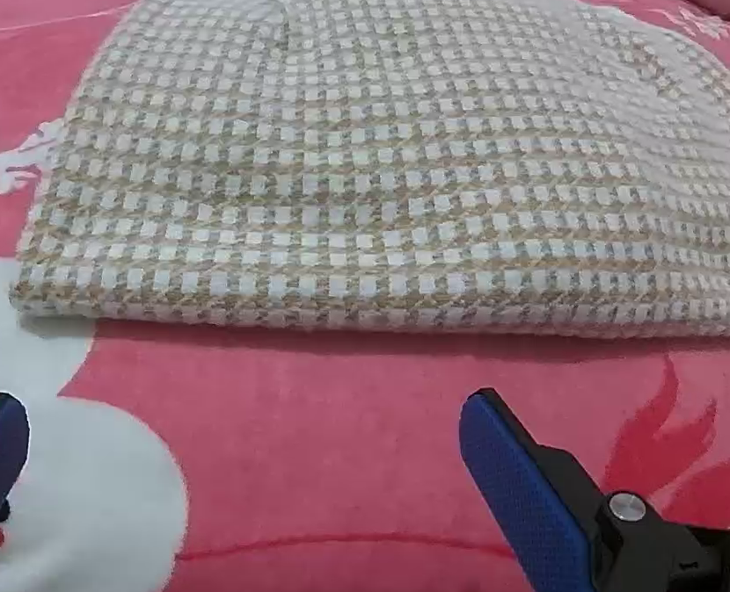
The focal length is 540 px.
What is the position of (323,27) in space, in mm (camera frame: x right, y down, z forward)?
(-19, -154, 284)

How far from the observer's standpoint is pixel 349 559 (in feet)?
0.564

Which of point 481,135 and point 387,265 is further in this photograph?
point 481,135

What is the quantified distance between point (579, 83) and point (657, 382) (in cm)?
15.9

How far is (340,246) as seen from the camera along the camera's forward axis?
0.221 meters

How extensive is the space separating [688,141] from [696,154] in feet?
0.036

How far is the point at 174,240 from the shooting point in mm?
212

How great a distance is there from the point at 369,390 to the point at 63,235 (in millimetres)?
141

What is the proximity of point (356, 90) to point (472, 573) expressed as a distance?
219 millimetres

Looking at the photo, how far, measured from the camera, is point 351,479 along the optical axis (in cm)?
18.5

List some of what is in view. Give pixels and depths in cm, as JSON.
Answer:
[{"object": "pink flowered bed cover", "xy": [286, 481], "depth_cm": 18.2}]

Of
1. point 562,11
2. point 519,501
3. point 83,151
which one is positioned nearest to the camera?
point 519,501

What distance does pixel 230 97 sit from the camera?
242mm

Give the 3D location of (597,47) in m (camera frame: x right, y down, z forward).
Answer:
(0.161, -0.154, 0.306)

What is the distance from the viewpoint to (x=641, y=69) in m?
0.310

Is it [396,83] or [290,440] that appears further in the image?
[396,83]

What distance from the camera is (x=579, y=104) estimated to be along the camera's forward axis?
254 millimetres

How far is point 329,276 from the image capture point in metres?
0.207
